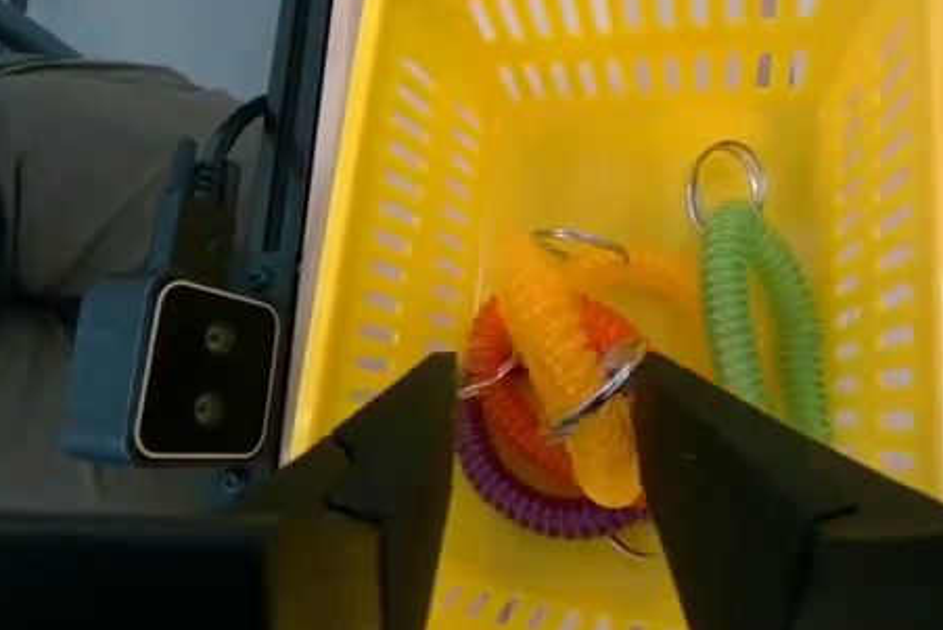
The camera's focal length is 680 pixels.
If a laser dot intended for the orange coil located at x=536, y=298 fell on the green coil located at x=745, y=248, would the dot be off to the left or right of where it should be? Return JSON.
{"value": "right"}

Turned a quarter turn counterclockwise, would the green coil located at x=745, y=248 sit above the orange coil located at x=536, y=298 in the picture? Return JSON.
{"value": "yes"}

